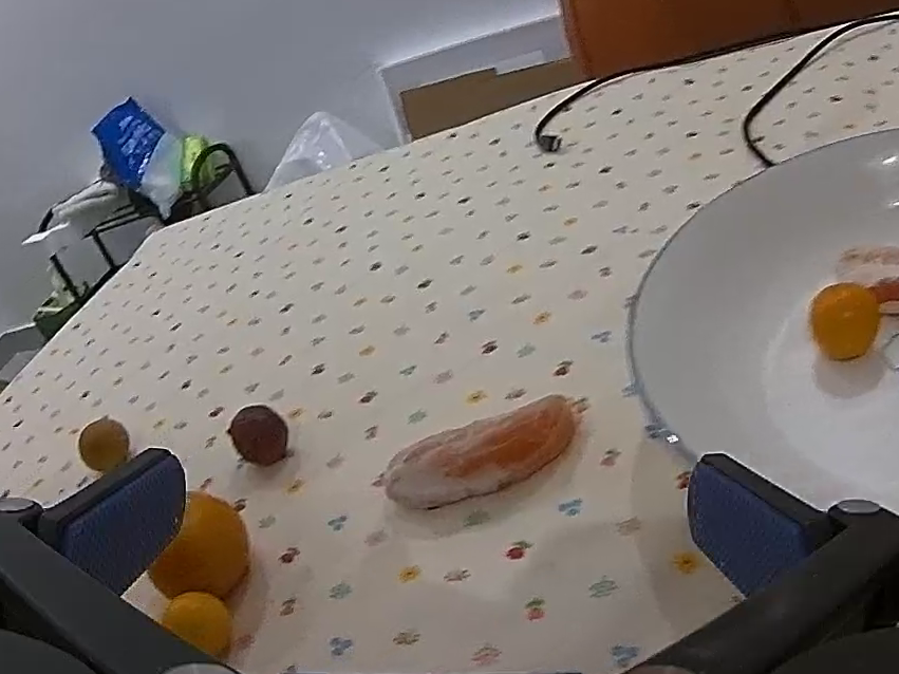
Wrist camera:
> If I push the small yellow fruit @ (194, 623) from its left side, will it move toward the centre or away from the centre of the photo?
toward the centre
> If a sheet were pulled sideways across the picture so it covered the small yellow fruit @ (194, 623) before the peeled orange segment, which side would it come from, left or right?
left
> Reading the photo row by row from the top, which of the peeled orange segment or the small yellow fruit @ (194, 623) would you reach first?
the peeled orange segment
